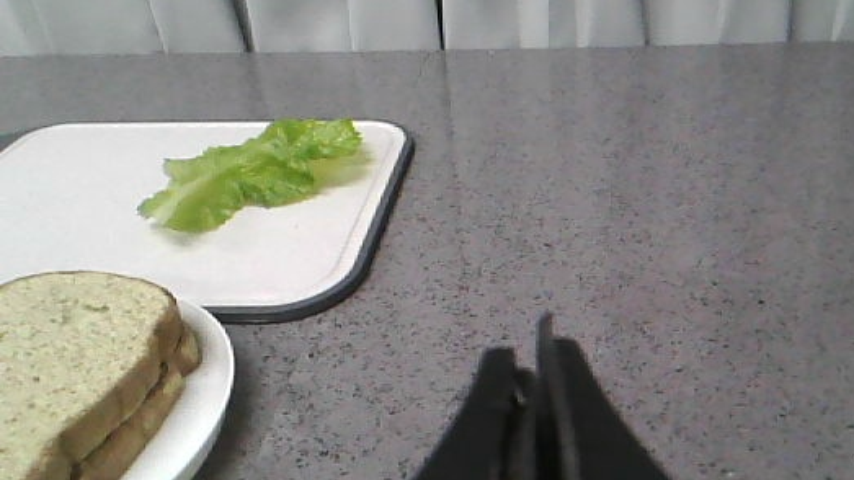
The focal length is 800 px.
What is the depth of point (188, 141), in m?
0.62
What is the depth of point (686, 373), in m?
0.38
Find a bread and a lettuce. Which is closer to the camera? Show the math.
Bread: pixel (100, 351), depth ≈ 34.8 cm
Lettuce: pixel (278, 168), depth ≈ 53.5 cm
Comparison: 34.8 < 53.5
Closer to the camera: bread
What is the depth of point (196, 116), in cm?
67.3
